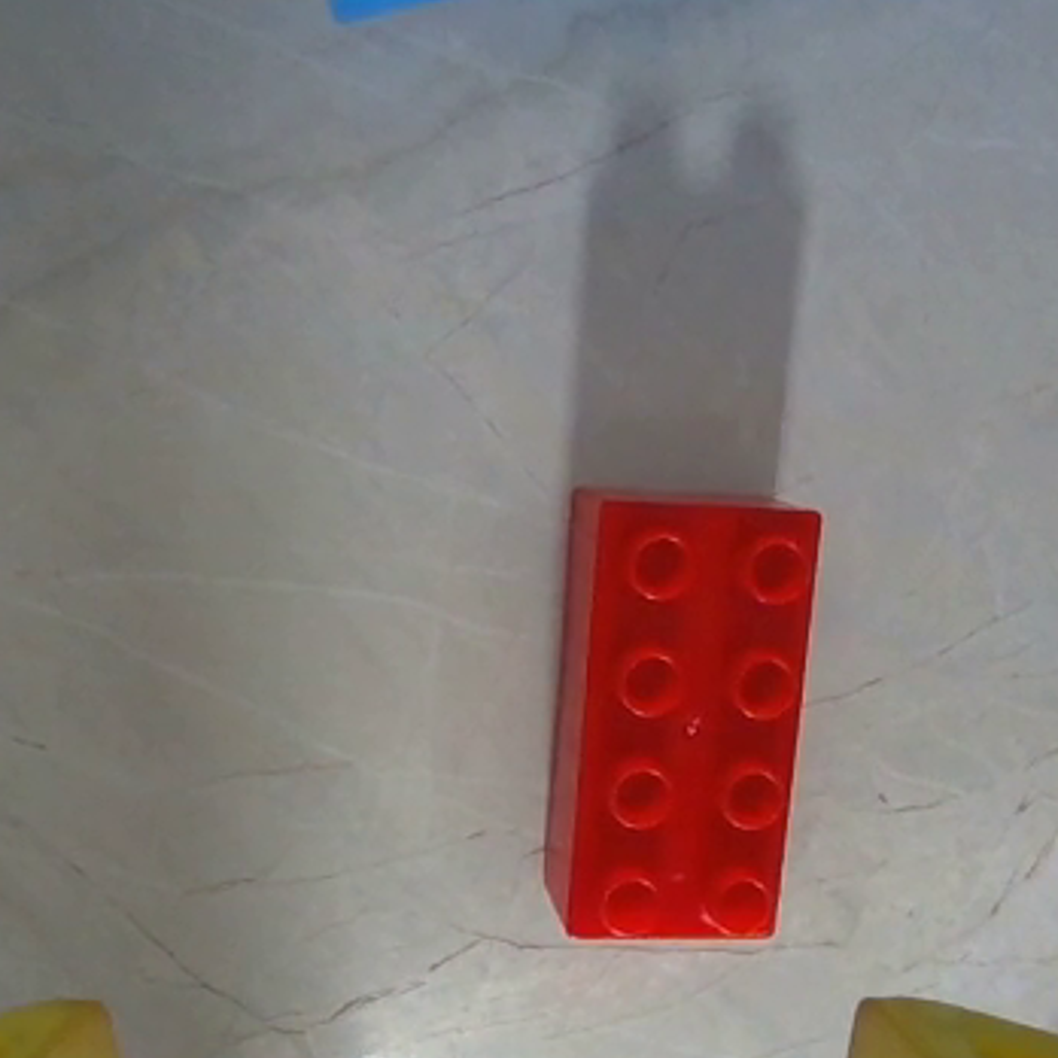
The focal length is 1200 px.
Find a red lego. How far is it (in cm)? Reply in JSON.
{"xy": [688, 712], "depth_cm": 16.5}
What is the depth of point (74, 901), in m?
0.181
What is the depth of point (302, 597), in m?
0.176
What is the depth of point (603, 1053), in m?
0.196
